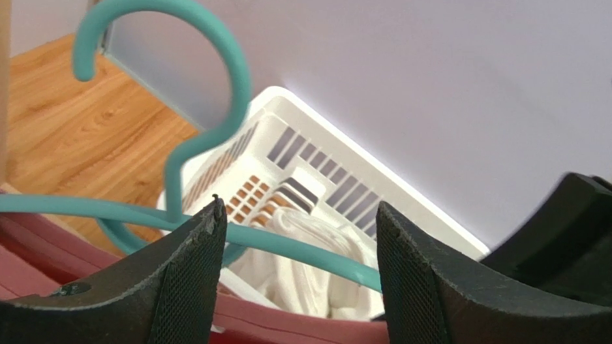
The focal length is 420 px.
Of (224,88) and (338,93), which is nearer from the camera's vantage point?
(338,93)

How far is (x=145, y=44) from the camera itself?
27.39 inches

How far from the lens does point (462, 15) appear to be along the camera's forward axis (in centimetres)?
47.6

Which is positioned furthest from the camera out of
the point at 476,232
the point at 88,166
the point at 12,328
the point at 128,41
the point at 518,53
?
the point at 128,41

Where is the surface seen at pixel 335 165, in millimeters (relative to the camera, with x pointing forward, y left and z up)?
(657, -45, 11)

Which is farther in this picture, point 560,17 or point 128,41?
point 128,41

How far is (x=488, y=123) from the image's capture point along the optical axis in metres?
0.539

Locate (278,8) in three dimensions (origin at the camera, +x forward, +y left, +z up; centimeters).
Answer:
(56.5, 3.7, 22.1)

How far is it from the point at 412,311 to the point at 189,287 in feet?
0.174

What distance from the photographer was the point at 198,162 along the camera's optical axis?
0.470m

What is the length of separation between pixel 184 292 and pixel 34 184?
1.684 ft

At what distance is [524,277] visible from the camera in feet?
0.592

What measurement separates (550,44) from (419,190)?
27.0 centimetres

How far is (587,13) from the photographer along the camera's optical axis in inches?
16.75

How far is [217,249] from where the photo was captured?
133mm

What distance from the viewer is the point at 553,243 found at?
6.93 inches

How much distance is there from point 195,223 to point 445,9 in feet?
1.493

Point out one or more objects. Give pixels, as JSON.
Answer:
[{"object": "teal hanger", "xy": [182, 6]}]
